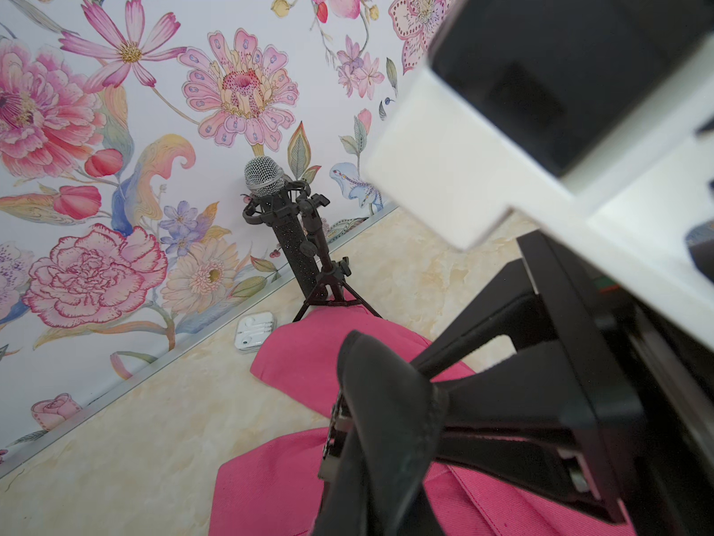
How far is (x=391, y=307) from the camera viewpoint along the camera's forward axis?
0.489 m

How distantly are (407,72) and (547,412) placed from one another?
24.38 inches

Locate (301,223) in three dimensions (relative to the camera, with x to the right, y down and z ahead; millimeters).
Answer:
(-79, -61, 444)

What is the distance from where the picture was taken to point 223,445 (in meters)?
0.402

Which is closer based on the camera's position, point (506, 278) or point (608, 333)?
point (608, 333)

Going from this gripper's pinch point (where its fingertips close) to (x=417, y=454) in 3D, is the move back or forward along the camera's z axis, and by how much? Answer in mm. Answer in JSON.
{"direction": "back", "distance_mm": 31}

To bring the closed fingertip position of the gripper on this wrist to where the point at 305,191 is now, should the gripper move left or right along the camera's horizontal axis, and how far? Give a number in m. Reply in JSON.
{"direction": "left", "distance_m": 0.074}

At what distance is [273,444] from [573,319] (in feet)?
1.207

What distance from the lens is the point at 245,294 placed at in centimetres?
57.3

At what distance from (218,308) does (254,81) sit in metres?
0.351

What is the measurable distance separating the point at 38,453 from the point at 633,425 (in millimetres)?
658

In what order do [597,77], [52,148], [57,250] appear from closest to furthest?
[597,77] < [52,148] < [57,250]

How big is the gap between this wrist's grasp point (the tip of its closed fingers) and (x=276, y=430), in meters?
0.355

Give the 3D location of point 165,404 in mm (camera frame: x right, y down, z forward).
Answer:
(-272, 182, 455)

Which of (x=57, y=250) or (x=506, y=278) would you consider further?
(x=57, y=250)

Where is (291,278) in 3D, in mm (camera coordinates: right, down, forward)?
(-122, 19, 579)

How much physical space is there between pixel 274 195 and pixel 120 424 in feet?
1.217

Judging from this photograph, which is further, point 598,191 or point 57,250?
point 57,250

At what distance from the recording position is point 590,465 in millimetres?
77

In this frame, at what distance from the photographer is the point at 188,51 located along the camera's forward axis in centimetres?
36.4

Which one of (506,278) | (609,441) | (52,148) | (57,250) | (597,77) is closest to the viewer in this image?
(597,77)

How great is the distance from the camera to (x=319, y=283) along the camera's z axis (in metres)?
0.445

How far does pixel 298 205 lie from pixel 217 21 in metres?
0.226

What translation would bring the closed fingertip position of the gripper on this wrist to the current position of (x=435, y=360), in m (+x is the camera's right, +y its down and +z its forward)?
(0.024, -0.015, 0.020)

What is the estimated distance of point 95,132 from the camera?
1.160 ft

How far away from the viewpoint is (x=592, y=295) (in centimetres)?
8.6

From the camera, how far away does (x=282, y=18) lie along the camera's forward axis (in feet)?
1.319
